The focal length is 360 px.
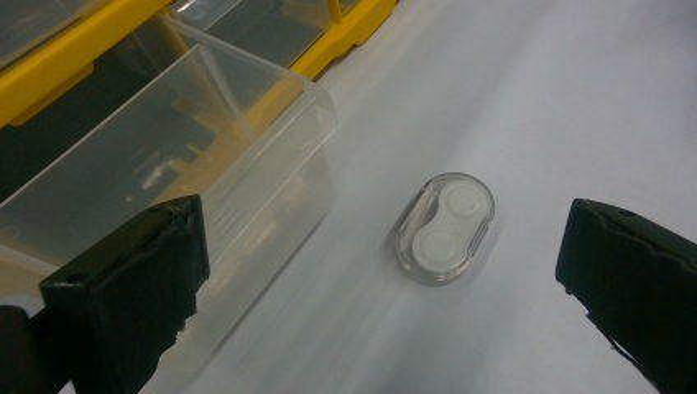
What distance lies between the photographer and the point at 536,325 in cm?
17.2

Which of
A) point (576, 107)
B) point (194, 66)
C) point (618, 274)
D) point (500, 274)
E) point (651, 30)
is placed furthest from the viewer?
point (651, 30)

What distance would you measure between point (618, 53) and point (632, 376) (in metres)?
0.218

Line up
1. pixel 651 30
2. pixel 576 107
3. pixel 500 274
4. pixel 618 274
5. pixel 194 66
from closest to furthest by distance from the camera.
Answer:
1. pixel 618 274
2. pixel 194 66
3. pixel 500 274
4. pixel 576 107
5. pixel 651 30

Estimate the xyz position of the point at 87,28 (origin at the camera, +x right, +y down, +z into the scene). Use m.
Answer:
(-0.107, -0.069, 0.145)

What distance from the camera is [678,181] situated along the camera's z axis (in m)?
0.198

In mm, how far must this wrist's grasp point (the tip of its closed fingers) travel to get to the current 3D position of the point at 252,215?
44

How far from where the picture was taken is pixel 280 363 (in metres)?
0.181

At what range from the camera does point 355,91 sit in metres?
0.274

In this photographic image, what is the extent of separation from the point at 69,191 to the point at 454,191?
177 mm

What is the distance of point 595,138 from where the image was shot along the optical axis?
0.220 metres

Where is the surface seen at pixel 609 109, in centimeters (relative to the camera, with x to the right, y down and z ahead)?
(16.9, -5.8, 23.0)

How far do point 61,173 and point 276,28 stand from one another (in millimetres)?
160

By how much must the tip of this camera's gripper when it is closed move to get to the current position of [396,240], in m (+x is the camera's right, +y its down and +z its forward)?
(0.016, 0.015, 0.073)

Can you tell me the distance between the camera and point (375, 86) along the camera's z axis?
0.273 m

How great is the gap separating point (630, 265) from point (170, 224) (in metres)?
0.091

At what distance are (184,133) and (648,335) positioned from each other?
0.599 ft

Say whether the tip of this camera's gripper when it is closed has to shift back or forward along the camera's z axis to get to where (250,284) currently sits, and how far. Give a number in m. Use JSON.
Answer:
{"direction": "forward", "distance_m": 0.061}

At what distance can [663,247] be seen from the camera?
0.064m

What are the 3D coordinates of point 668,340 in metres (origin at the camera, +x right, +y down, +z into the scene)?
(0.056, 0.025, 0.062)

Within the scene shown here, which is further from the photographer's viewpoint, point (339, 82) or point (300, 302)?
point (339, 82)

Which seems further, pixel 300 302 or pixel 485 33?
pixel 485 33

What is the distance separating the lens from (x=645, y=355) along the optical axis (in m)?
0.066

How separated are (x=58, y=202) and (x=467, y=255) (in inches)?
7.14

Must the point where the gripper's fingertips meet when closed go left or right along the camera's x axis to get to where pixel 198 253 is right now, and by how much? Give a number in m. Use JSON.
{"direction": "left", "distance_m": 0.044}

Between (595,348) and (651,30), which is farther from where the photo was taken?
(651,30)

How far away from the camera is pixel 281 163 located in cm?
12.8
